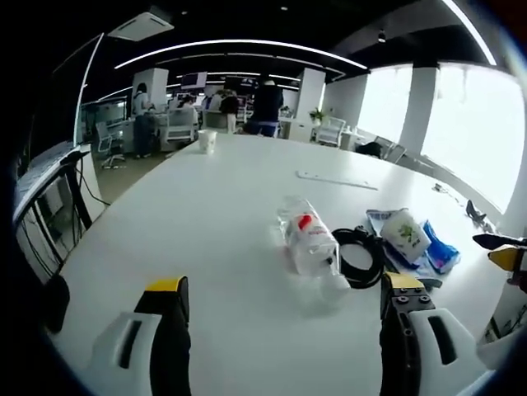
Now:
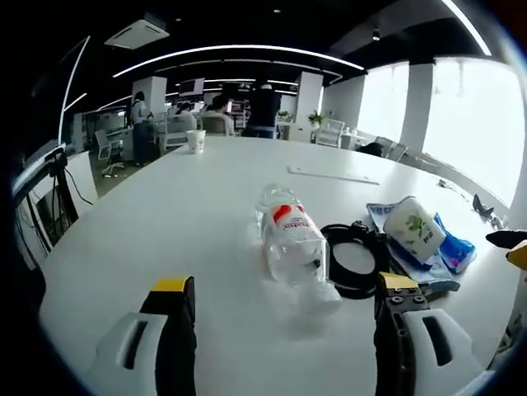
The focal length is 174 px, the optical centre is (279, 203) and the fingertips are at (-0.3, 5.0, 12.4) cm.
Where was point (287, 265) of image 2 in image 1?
[309, 262]
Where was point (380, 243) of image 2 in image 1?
[377, 245]
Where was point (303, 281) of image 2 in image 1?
[322, 274]
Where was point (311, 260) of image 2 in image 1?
[325, 258]
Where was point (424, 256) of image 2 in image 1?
[412, 258]
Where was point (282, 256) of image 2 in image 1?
[307, 256]
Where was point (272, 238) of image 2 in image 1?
[299, 242]
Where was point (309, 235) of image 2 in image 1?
[326, 240]
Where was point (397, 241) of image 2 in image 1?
[391, 244]
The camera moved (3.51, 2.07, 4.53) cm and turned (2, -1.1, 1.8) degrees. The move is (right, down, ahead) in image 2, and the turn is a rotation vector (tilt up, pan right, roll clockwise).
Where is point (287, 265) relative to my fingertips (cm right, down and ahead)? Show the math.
Match in image 1: (309, 262)
Lens distortion: small
Without the rotation = (309, 262) rotated by (-2, 1.1, -1.8) degrees = (315, 268)
Parallax in x = 315 - 287 = 28 px
Pixels from centre = 315 - 279 = 36 px
Depth = (focal length * move right - pixels from centre * move ahead) / parallax = (174 * 3.51 - 36 * 4.53) / 28 = (610.74 - 163.08) / 28 = 447.66 / 28 = 16.0 cm
Right of the camera ~ 0.8 cm
Down from the camera ~ 5.9 cm
From the fingertips = (right, down, depth) - fingertips = (0.8, 5.9, 16.0) - (-0.3, 5.0, 12.4) = (1.1, 0.9, 3.6) cm
If I closed now, would that point be between the fingertips? no
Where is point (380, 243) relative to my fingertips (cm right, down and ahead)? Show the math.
Match in image 1: (377, 245)
Lens distortion: too large to triangulate
Estimated depth ~ 20.6 cm
Right of the camera ~ 13.7 cm
Down from the camera ~ 5.5 cm
From the fingertips = (right, down, depth) - fingertips = (13.7, 5.5, 20.6) - (-0.3, 5.0, 12.4) = (14.0, 0.5, 8.2) cm
If I closed now, would that point be between the fingertips? no
